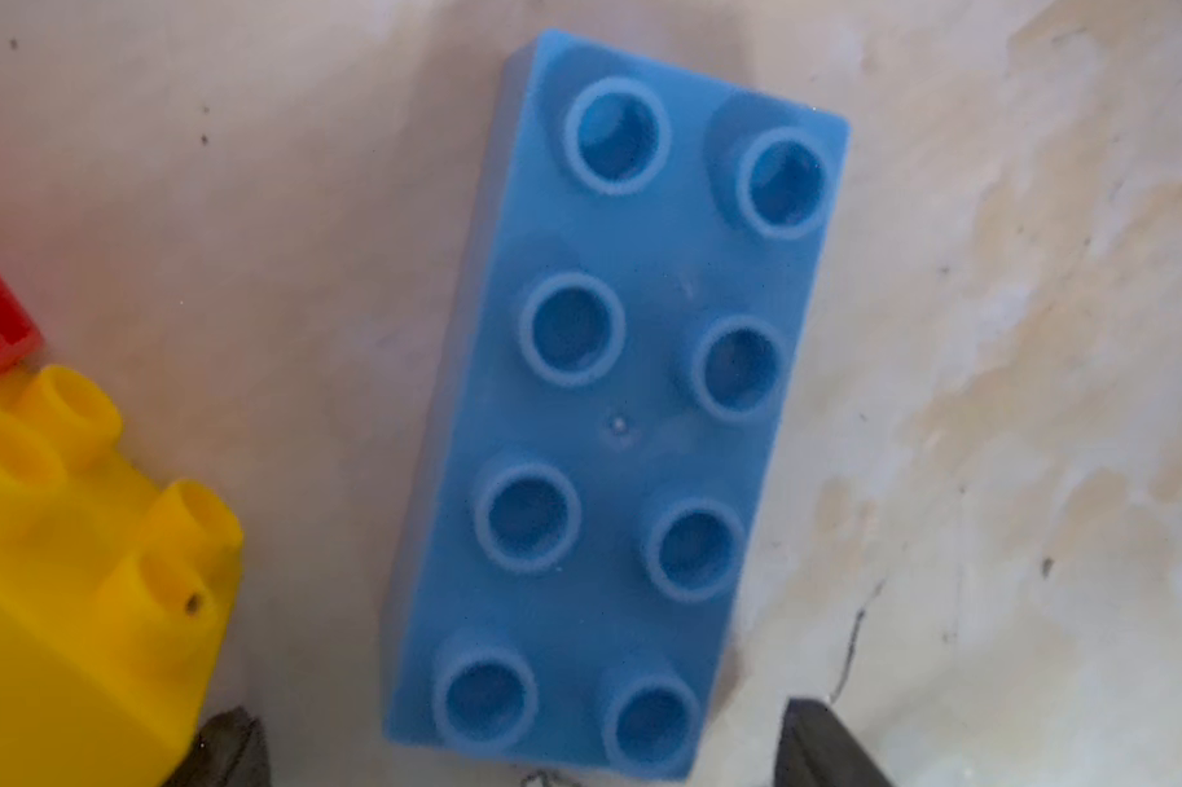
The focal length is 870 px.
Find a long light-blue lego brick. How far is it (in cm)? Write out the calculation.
Location: (655, 181)
Edge pixels: (526, 761), (684, 71)
Size in the image = sqrt((684 - 526)^2 + (761 - 71)^2) = 708 px
Real size ≈ 6.3 cm
Distance from the camera = focal length * real size / size in the image = 870 * 6.3 / 708 = 7.7 cm
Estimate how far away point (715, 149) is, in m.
0.082
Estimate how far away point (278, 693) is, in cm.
9.9
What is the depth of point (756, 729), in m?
0.110
